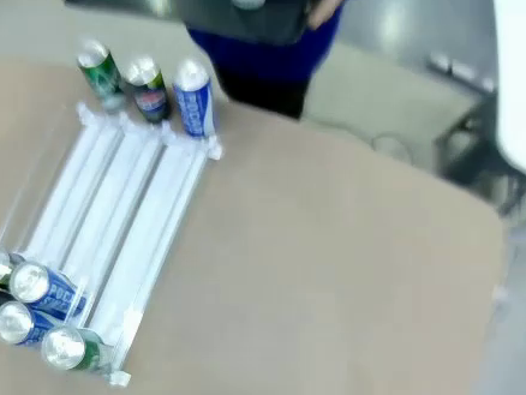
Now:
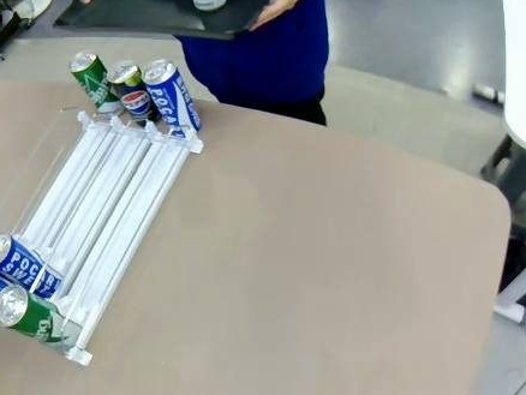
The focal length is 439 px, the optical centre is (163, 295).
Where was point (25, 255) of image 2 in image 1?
[60, 284]
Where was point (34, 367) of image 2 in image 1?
[65, 389]
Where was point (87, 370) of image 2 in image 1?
[126, 391]
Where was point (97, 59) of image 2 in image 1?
[108, 52]
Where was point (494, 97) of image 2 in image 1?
[448, 70]
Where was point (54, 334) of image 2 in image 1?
[100, 364]
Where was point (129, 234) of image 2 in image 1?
[154, 248]
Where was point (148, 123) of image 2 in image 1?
[164, 124]
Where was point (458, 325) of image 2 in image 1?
[460, 334]
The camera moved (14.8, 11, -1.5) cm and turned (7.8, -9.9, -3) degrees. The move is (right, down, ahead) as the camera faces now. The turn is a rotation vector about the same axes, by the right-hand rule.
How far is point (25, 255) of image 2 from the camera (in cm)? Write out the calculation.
Same point in image 1: (60, 284)
Lens distortion: small
Corrected for the turn = (60, 284) rotated by (-7.8, 9.9, 3) degrees = (137, 340)
Disparity in x = 137 − 25 = 112 px
Pixels from centre = 137 − 163 = -26 px
Depth = (focal length × move right − pixels from centre × move ahead) / disparity = (439 × 14.8 − (-26) × (-1.5)) / 112 = (6497.2 − 39) / 112 = 6458.2 / 112 = 57.7 cm
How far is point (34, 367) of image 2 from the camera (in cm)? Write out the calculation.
Same point in image 1: (65, 389)
Lens distortion: small
Corrected for the turn = (65, 389) rotated by (-7.8, 9.9, 3) degrees = (134, 447)
Disparity in x = 134 − 34 = 100 px
Pixels from centre = 134 − 163 = -29 px
Depth = (focal length × move right − pixels from centre × move ahead) / disparity = (439 × 14.8 − (-29) × (-1.5)) / 100 = (6497.2 − 43.5) / 100 = 6453.7 / 100 = 64.5 cm
